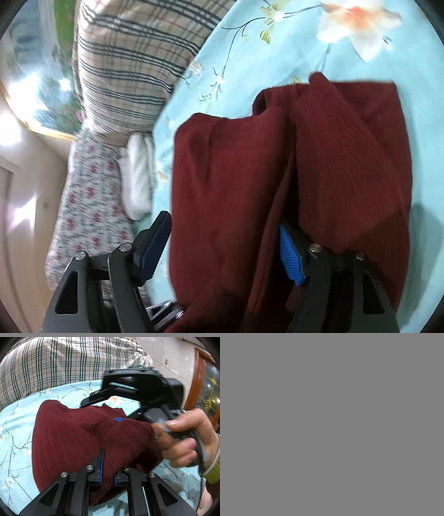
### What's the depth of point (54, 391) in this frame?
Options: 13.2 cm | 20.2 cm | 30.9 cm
30.9 cm

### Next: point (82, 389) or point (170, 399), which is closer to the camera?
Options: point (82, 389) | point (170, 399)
point (170, 399)

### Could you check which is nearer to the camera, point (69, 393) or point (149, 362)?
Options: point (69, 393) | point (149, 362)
point (69, 393)

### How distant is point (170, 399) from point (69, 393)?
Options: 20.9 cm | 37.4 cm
37.4 cm

